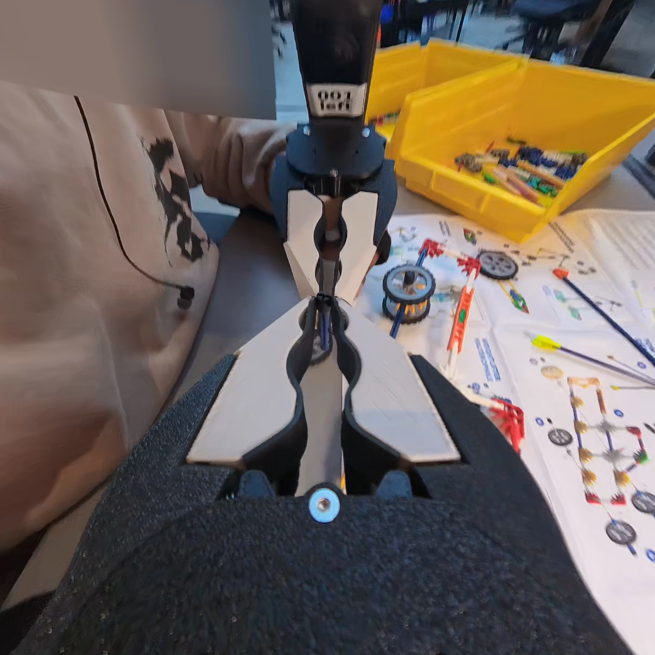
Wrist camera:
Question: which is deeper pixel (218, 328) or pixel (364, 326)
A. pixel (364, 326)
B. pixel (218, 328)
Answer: B

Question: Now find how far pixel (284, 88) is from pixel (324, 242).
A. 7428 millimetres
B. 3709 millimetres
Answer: B

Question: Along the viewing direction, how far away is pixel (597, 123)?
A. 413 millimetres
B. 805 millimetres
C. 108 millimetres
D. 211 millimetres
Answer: A

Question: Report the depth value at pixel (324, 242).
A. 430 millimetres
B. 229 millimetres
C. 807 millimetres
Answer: B

